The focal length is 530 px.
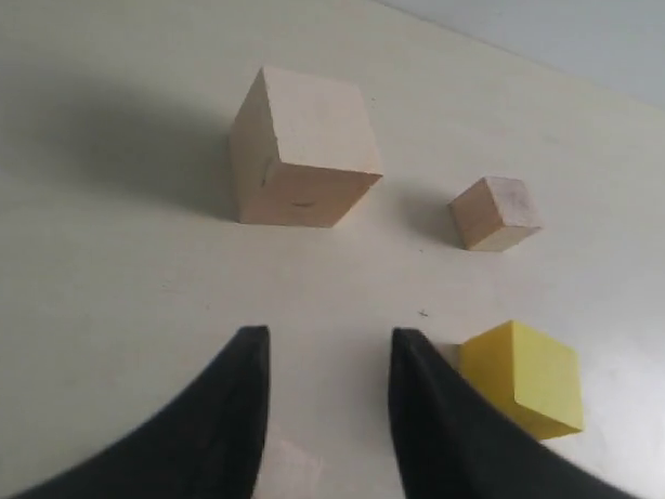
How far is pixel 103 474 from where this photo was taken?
0.065 metres

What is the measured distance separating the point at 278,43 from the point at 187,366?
1.045 ft

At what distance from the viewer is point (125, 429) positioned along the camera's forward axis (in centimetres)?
29.5

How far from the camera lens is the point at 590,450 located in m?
0.443

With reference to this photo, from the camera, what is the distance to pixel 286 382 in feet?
1.144

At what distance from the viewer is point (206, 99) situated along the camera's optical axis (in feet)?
1.399

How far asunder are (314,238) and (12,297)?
0.662ft

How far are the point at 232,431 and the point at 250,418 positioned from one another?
0.017 m

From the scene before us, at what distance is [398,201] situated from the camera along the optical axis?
0.474 m

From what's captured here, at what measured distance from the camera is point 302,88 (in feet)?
1.206

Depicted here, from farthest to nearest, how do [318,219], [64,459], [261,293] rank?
[318,219], [261,293], [64,459]

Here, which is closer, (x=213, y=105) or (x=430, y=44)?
(x=213, y=105)

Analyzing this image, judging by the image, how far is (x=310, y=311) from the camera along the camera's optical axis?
381 mm

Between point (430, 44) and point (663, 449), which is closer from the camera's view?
point (663, 449)

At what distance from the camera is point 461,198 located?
1.604 feet

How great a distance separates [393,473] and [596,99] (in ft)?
2.072

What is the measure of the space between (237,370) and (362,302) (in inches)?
12.38

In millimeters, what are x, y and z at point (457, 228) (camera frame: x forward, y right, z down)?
(494, 116, -19)

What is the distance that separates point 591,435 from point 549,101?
0.425 meters

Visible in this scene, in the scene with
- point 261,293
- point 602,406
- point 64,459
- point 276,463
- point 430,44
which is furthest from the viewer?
point 430,44

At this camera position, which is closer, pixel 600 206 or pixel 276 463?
pixel 276 463

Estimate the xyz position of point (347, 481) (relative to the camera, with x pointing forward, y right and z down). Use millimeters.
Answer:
(339, 9, 143)

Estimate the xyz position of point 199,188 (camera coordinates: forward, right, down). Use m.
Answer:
(0.385, -0.096, -0.044)
